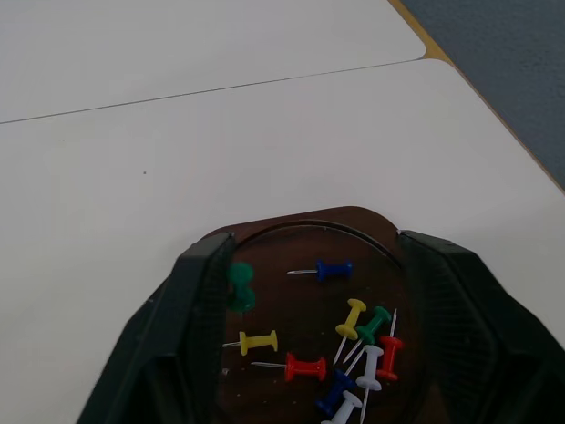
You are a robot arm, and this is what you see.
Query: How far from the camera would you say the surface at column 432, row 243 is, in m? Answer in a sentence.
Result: It's roughly 0.086 m from the lens.
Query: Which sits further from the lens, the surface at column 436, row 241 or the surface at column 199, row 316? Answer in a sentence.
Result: My answer is the surface at column 436, row 241.
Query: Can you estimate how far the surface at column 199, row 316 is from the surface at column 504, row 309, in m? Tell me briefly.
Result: Roughly 0.055 m.
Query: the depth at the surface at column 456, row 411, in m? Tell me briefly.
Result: Maybe 0.070 m.
